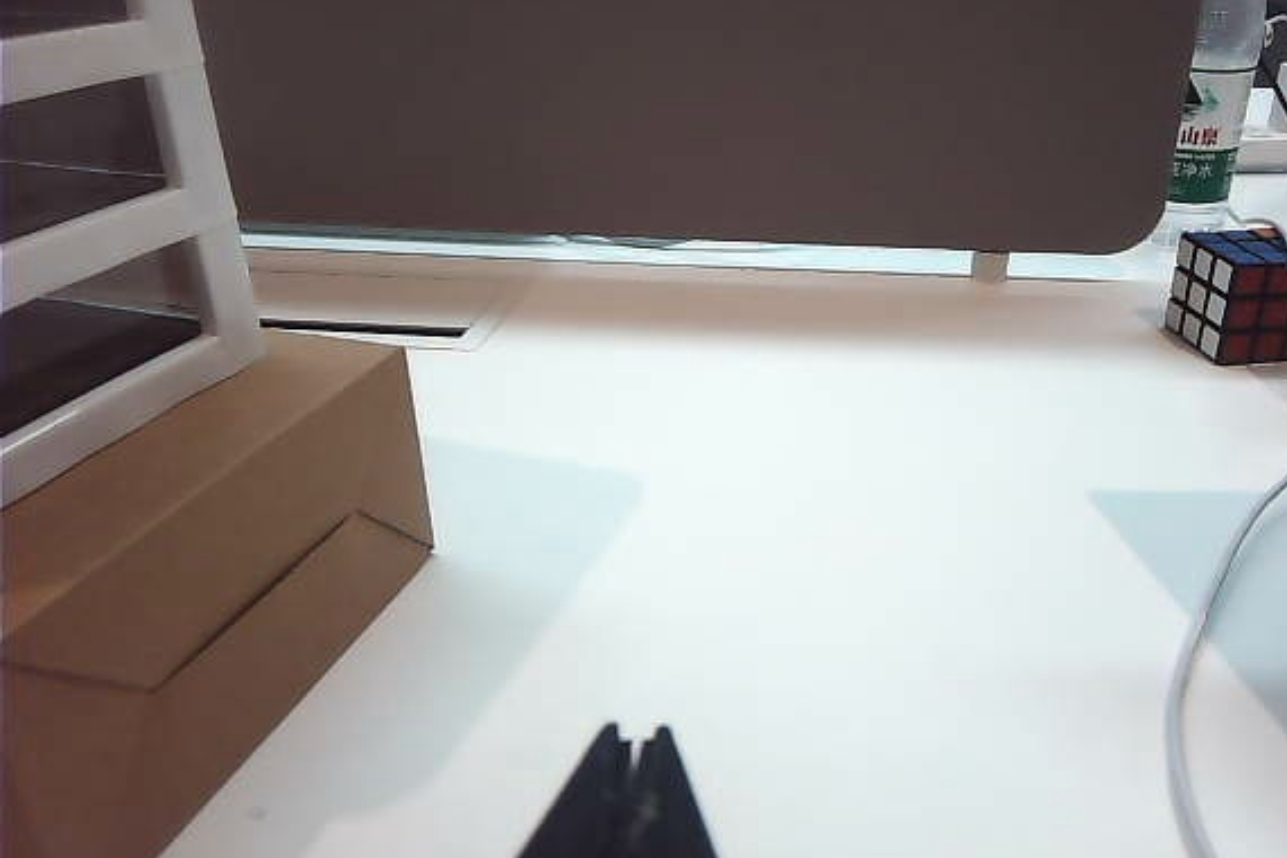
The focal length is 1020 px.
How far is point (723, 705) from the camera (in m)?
0.336
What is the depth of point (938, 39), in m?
0.614
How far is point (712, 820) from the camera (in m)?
0.295
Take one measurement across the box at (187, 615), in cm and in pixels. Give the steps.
Real size ≈ 10.1 cm
Opposite edges: (44, 485), (289, 708)
Apparent size = √((289 − 44)² + (708 − 485)²) = 331 px
